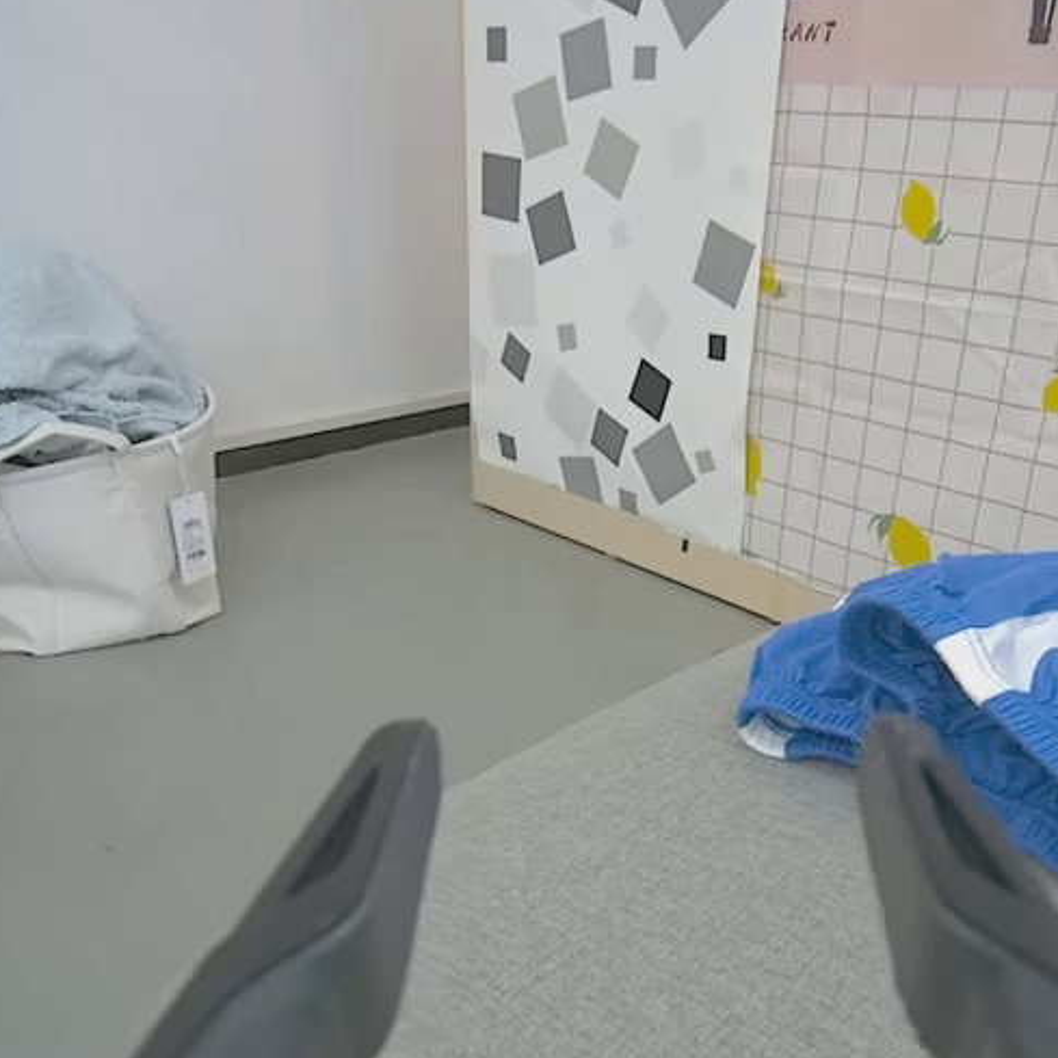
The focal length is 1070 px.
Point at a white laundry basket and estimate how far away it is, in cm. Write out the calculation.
Position in the image: (46, 539)
Edges: (52, 423), (98, 645)
Span in the image = sqrt((98 - 52)^2 + (645 - 423)^2) = 227 px
True span ≈ 26.9 cm
Depth = focal length * true span / span in the image = 1070 * 26.9 / 227 = 126.8 cm
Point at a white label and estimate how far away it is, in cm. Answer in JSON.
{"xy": [189, 518], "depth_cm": 133.2}
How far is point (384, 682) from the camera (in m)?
1.261
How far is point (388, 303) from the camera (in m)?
1.984
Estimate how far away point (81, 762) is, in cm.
111.0
